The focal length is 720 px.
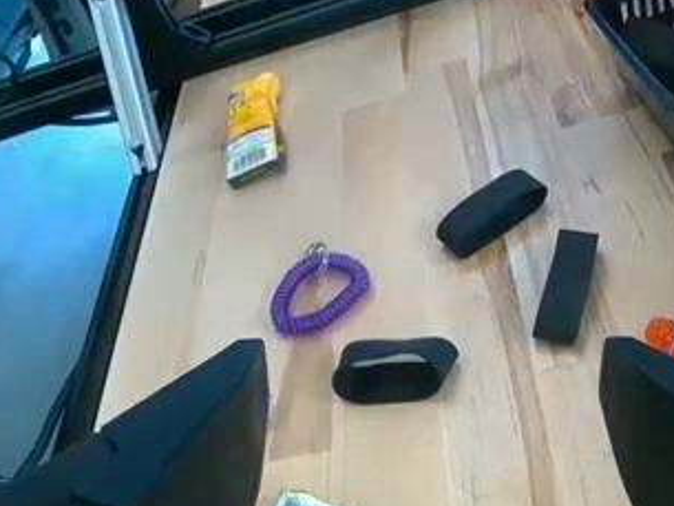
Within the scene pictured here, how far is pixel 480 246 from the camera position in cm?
36.4

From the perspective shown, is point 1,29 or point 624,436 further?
point 1,29

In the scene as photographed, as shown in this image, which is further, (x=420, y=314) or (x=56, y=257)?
(x=56, y=257)

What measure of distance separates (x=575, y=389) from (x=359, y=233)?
0.155 m

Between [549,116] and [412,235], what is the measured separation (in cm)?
11.1

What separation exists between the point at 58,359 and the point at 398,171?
4.594ft

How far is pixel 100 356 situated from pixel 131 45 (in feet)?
0.788

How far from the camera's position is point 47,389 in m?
1.584

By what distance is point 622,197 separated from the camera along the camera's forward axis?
35.4 cm

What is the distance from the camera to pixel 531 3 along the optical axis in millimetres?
491

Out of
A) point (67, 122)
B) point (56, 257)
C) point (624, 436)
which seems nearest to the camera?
point (624, 436)

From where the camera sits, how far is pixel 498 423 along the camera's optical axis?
11.85 inches

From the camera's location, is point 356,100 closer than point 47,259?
Yes

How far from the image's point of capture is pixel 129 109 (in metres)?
0.523

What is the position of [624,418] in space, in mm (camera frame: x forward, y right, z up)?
(96, 39, -23)

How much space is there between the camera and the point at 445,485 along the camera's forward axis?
0.293 meters

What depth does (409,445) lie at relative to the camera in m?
0.310

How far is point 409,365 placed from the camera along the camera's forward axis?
0.317 meters

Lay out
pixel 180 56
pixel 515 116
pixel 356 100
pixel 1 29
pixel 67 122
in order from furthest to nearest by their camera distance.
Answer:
pixel 1 29 > pixel 67 122 > pixel 180 56 > pixel 356 100 > pixel 515 116

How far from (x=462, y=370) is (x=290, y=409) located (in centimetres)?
8.5

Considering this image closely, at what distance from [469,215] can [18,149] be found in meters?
2.311

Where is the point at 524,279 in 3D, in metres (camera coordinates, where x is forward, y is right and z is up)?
(0.344, 0.092, -0.013)

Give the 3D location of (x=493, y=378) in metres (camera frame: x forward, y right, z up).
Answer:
(0.316, 0.070, -0.056)
